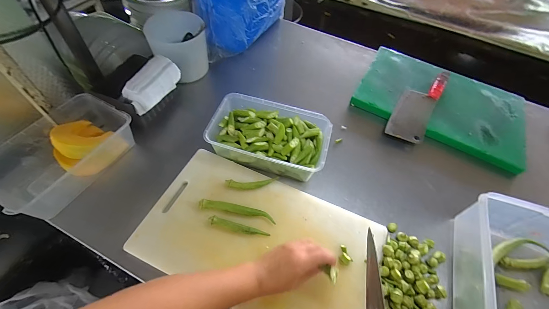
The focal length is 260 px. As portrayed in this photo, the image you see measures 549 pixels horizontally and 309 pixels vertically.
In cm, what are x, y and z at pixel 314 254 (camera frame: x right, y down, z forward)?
(6.0, 15.1, 38.9)

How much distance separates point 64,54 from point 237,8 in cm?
47.3

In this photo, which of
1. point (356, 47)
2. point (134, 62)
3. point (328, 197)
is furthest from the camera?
point (356, 47)

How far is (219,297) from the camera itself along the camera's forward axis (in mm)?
347

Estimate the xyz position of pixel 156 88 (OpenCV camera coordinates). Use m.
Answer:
(-0.267, -0.150, 0.584)

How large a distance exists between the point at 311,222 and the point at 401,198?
228 millimetres

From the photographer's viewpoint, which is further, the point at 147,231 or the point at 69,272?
the point at 69,272

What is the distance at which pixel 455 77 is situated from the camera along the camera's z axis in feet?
2.60

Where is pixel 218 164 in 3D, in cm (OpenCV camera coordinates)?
(-12.3, 2.2, 56.5)

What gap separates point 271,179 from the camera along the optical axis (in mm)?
548

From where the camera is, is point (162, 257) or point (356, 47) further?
point (356, 47)

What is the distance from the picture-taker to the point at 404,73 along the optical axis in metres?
0.80

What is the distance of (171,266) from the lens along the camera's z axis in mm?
448

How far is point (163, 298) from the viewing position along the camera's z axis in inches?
12.07

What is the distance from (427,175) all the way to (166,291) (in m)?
0.60

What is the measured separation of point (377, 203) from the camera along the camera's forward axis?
0.56 metres

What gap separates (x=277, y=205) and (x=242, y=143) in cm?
15.0

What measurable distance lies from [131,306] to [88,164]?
0.34m

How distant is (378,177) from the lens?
0.61m

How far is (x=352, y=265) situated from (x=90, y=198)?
54.8 centimetres

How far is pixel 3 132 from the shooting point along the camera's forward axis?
22.71 inches

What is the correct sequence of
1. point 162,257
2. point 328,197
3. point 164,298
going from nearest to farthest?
1. point 164,298
2. point 162,257
3. point 328,197

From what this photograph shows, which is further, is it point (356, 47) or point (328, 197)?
point (356, 47)
